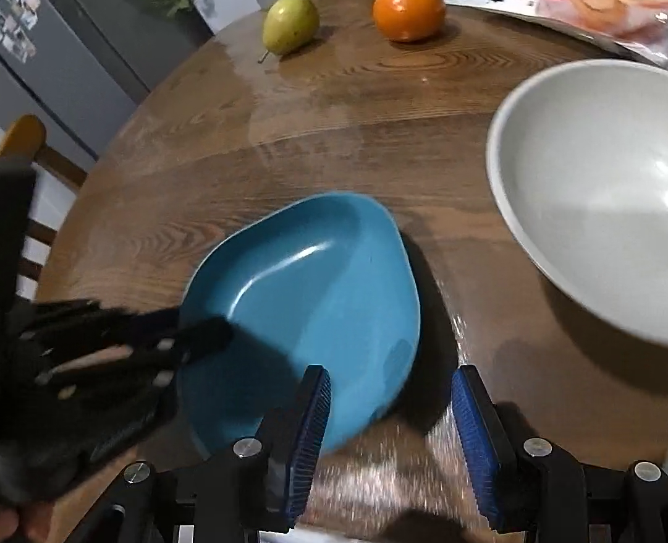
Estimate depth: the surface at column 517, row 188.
~13.3 cm.
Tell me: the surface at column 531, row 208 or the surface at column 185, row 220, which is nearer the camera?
The surface at column 531, row 208.
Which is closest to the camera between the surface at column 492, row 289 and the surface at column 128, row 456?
The surface at column 492, row 289.
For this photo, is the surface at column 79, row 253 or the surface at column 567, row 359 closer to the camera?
The surface at column 567, row 359.
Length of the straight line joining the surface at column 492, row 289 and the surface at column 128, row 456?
~24.6 cm.
